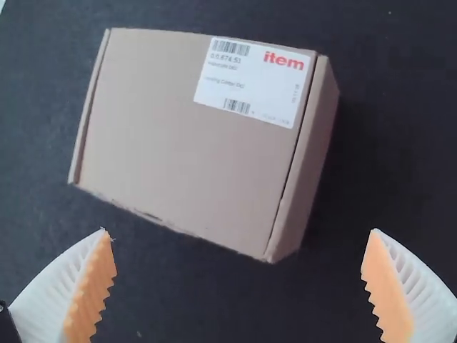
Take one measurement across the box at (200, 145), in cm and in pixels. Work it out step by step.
Real span ≈ 12.9 cm
Endpoints: (179, 232), (227, 38)
Apparent span = √((227 − 179)² + (232 − 38)²) = 200 px
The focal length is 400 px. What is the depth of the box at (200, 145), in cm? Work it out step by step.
Depth = focal length × real span / apparent span = 400 × 12.9 / 200 = 25.8 cm
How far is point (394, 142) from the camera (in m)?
0.290
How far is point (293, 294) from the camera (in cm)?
31.3
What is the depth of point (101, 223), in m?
0.385
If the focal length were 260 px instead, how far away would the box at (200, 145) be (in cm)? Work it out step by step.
Depth = focal length × real span / apparent span = 260 × 12.9 / 200 = 16.8 cm
